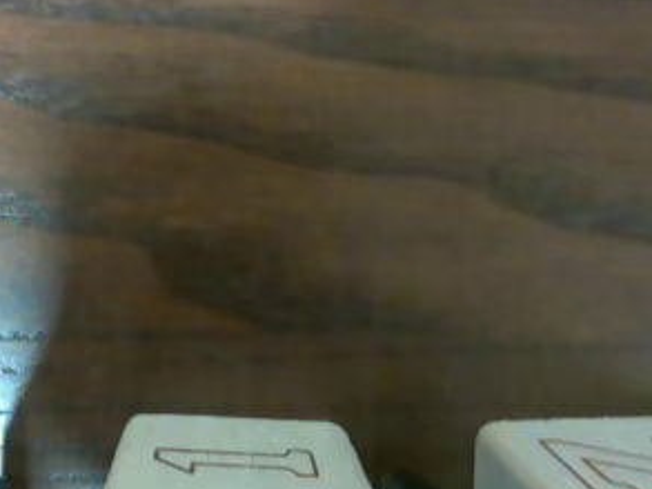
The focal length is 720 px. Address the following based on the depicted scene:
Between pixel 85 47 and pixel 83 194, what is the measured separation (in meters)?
0.019

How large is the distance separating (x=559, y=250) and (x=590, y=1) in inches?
1.23

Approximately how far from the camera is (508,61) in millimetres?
97

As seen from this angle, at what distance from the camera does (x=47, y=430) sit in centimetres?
9.3

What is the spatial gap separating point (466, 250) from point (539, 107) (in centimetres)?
2.0

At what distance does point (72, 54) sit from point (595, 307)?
0.248ft

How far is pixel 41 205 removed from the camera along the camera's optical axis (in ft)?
0.295

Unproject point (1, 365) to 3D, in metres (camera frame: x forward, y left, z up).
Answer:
(0.092, 0.044, -0.016)

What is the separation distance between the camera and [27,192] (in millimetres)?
90

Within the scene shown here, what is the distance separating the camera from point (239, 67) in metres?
0.092

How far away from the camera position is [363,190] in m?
0.096

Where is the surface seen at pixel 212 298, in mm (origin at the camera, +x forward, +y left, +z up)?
(95, 15, -7)

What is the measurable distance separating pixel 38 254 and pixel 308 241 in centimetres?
3.6

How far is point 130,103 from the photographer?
3.56 inches

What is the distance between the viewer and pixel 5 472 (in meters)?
0.093

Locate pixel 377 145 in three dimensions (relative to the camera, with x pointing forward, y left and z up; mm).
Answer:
(96, -6, 13)

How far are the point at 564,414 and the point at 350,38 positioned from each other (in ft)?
0.188

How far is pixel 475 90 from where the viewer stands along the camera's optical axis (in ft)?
0.318
